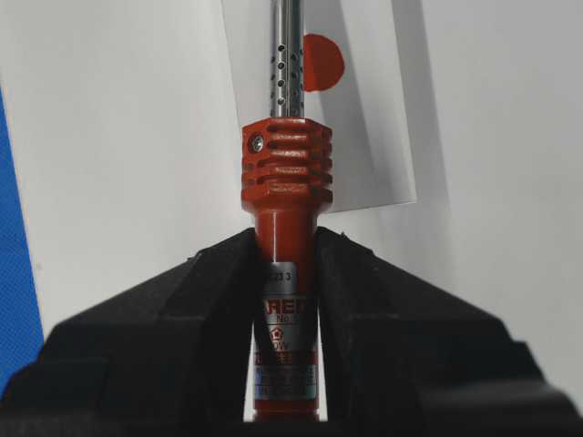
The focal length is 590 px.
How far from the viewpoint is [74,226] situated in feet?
0.704

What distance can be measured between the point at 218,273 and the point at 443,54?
144mm

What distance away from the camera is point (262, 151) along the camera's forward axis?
0.149 m

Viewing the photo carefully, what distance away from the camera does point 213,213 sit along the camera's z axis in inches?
8.41

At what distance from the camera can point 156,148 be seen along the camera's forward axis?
0.702 feet

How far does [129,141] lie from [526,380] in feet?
0.570

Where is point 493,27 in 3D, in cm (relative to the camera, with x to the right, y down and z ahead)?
(7.4, -7.2, 21.3)

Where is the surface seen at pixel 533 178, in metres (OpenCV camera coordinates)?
(0.088, -0.017, 0.213)

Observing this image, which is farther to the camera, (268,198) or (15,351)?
(15,351)

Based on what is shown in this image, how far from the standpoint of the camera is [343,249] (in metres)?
0.128

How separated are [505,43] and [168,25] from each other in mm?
121

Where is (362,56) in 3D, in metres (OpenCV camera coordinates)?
(0.024, -0.055, 0.192)

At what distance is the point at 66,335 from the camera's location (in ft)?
0.257

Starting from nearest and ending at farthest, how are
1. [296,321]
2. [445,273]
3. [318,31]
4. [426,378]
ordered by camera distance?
[426,378] < [296,321] < [318,31] < [445,273]

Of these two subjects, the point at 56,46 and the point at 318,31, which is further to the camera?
the point at 56,46

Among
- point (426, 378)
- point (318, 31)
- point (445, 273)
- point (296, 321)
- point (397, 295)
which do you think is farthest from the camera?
point (445, 273)

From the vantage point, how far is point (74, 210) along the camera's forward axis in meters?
0.215

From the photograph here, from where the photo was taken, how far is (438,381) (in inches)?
2.80

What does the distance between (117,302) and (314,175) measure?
7.1cm

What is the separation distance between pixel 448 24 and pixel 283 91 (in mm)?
90

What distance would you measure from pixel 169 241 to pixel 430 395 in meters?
0.158

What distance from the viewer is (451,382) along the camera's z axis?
71mm
